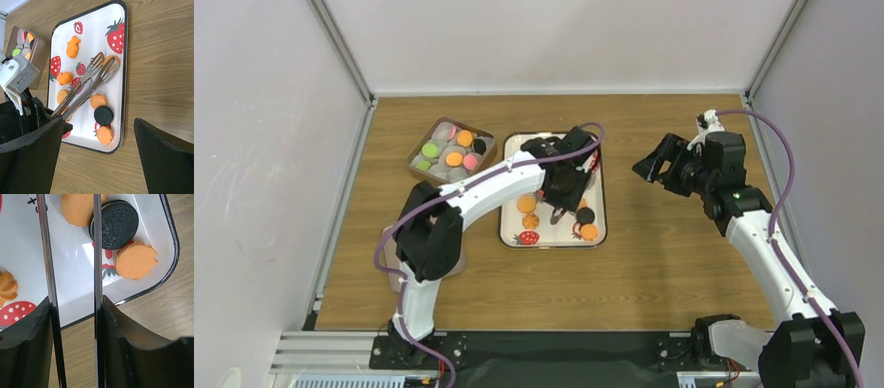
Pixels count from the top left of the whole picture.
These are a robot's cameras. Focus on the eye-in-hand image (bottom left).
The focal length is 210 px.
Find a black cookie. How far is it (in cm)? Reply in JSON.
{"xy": [113, 224], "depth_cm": 18.3}
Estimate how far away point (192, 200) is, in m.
0.203
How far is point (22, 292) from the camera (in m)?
0.232
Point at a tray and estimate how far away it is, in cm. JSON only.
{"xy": [163, 224], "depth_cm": 19.6}
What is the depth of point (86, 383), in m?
0.318
